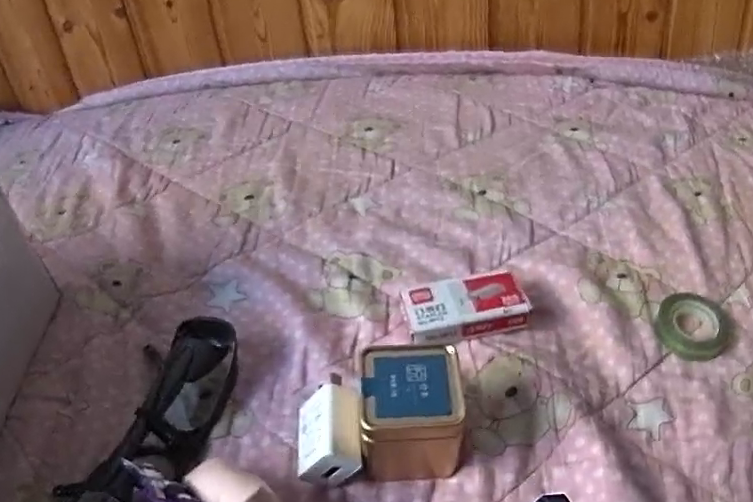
[request] Should the red-and-white small box seen at (x=487, y=302) go down or up in the frame in order to reach the gold tin seen at (x=415, y=420)?
A. up B. down
[reply] B
[request] If the fingers spread to 10 cm, is the gold tin seen at (x=415, y=420) narrow enough for them?
A. Yes B. No
[reply] A
